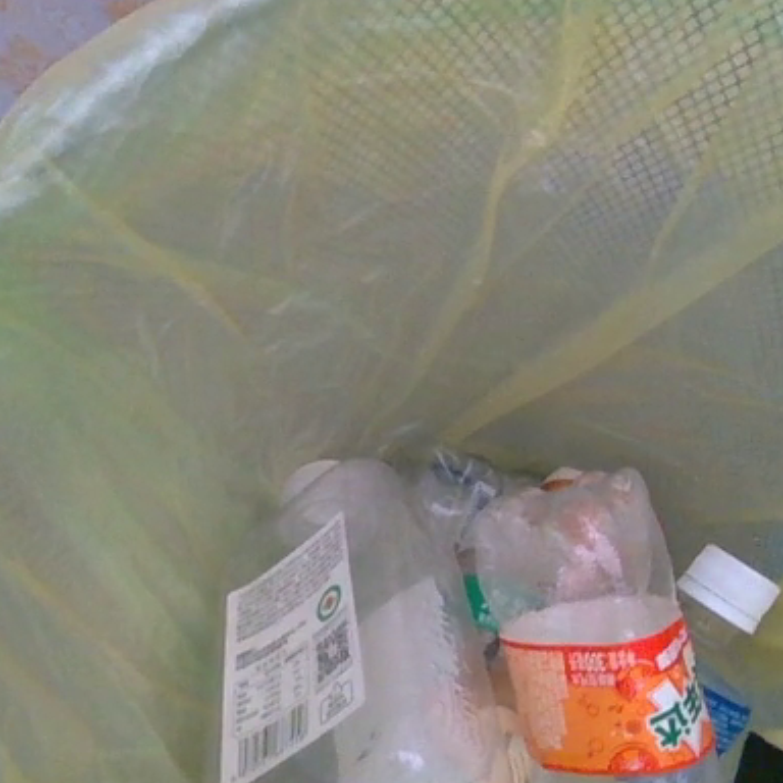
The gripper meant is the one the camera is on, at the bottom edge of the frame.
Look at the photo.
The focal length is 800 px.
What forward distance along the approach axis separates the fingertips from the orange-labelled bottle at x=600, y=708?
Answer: 11.5 cm.
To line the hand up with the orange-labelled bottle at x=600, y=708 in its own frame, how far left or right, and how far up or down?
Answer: Right 7.8 cm, down 9.3 cm.
